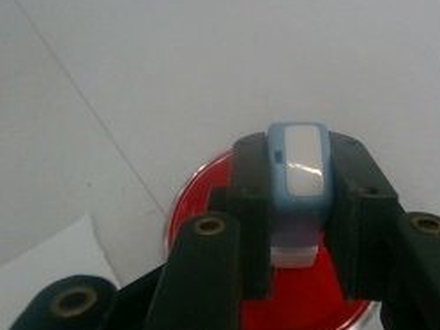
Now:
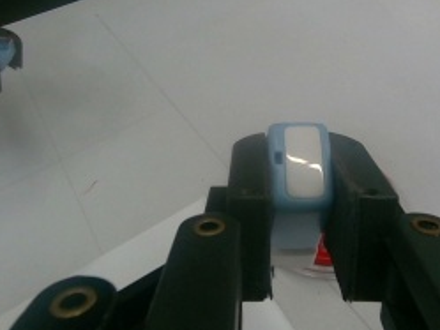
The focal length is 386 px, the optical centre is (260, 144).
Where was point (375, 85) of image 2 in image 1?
[351, 39]
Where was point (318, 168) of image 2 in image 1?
moved
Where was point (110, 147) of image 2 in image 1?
out of view
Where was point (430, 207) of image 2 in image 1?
hidden
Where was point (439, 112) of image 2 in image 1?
[437, 83]
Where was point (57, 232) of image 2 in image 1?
out of view
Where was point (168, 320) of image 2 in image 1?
on the gripper
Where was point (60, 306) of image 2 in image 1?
on the gripper
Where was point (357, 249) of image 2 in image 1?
on the gripper
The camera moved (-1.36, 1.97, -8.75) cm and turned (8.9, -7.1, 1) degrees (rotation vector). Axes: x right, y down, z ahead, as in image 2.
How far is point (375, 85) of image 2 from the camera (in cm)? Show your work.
Match in image 1: (351, 39)
Lens distortion: small
With the camera's turn undone = (351, 39) rotated by (-8.9, 7.1, -1) degrees = (398, 97)
Shift in x = 398 - 375 = 23 px
Pixels from centre = 398 - 260 = 138 px
Depth = (focal length × move right - pixels from centre × move ahead) / shift = (386 × (-1.36) - 138 × (-8.75)) / 23 = (-524.96 - (-1207.5)) / 23 = 682.54 / 23 = 29.7 cm
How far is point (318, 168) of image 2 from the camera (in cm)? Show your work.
Match in image 1: it moved, so can't triangulate
Depth ≈ 8.9 cm
